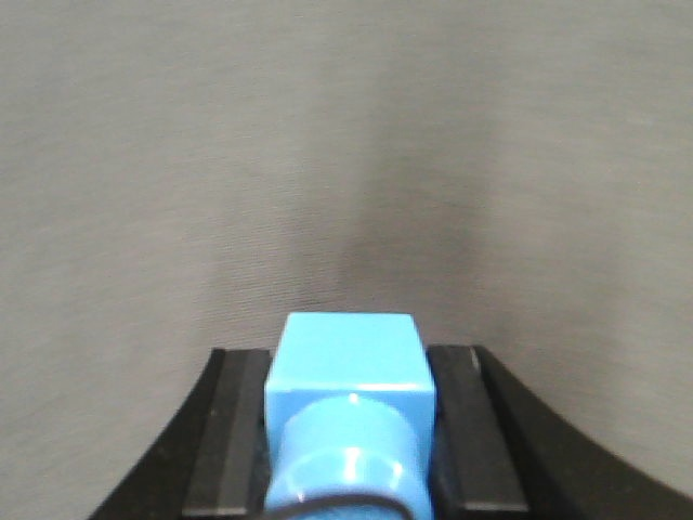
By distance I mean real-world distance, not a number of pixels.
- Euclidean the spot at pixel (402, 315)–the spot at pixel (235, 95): 17.2cm.
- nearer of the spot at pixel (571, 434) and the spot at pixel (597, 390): The spot at pixel (571, 434).
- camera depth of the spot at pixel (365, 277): 23.0cm.
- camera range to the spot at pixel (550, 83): 24.5cm.
